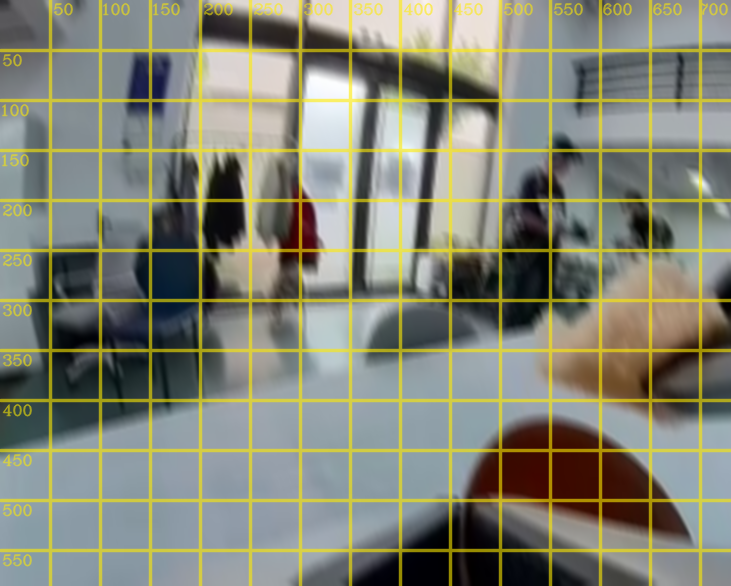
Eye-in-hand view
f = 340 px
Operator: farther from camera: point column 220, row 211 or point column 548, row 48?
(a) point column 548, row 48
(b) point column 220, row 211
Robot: (a) point column 548, row 48
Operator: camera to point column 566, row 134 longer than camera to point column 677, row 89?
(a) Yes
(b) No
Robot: (a) Yes
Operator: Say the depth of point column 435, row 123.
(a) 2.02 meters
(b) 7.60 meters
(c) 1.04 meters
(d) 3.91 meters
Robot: (d) 3.91 meters
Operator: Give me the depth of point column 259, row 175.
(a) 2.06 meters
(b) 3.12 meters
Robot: (b) 3.12 meters
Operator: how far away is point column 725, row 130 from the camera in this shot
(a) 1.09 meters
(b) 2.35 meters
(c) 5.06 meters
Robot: (b) 2.35 meters
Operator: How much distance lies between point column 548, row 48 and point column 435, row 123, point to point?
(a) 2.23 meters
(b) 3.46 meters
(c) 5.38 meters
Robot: (a) 2.23 meters
